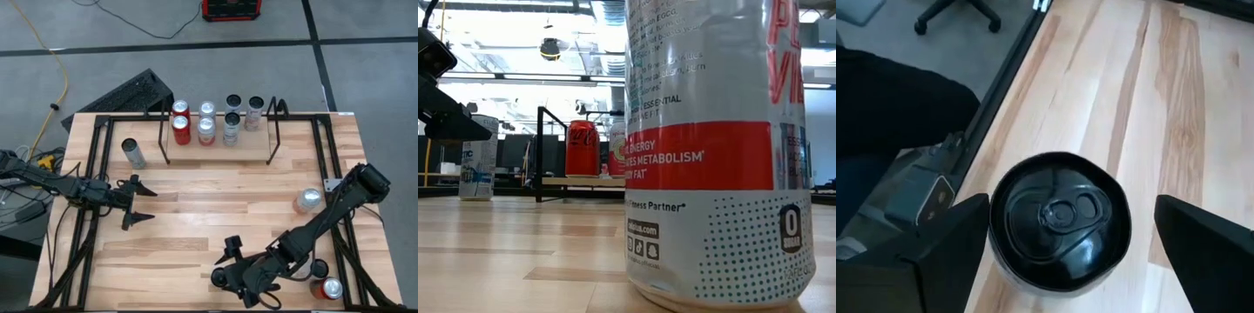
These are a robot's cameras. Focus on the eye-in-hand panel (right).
Where along the depth axis is the black lid located at (1060, 220), counting from the camera?
Answer: about 10.9 cm
Looking at this photo, what's the depth of the surface at (1200, 296)?
Answer: about 8.0 cm
How far back from the lens is the surface at (883, 80)?
Answer: about 49.8 cm
What is the depth value of the surface at (1142, 29)?
Answer: about 40.7 cm
What is the depth value of the surface at (1129, 293)?
Answer: about 24.2 cm
Which one is deeper in the image, the surface at (1026, 48) or the surface at (983, 158)?
Answer: the surface at (1026, 48)
